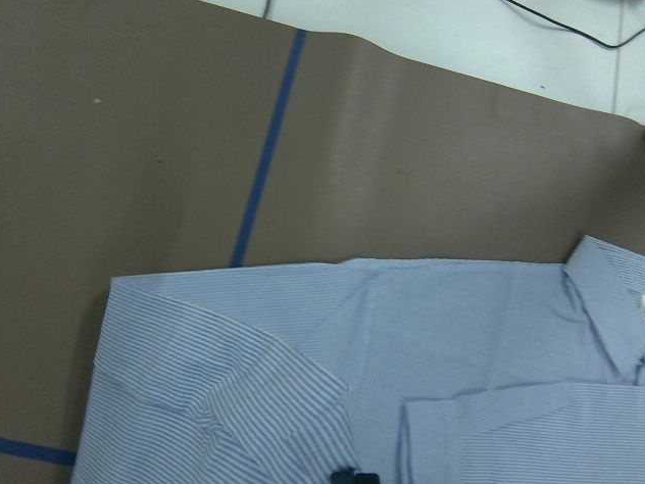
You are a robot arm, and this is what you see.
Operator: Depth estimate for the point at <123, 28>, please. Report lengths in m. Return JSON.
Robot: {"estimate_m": 0.395}
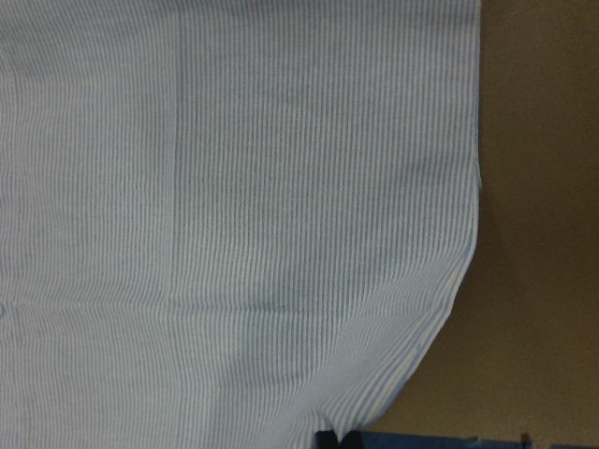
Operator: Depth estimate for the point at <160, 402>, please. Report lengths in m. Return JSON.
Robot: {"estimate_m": 0.242}
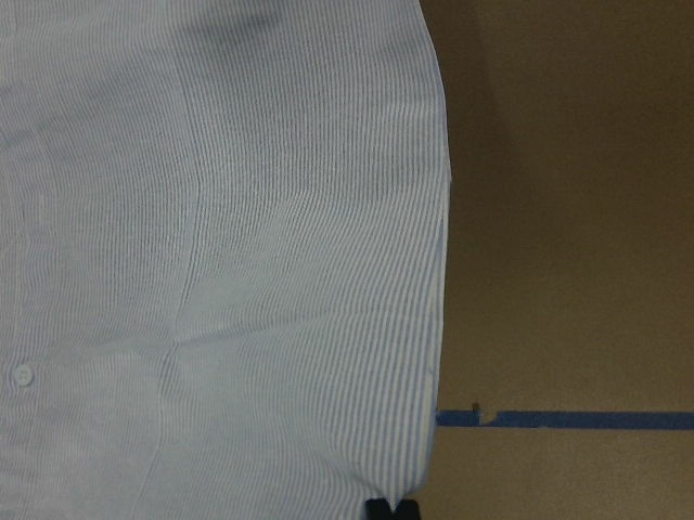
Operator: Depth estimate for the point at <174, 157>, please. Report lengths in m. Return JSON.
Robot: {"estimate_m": 0.300}
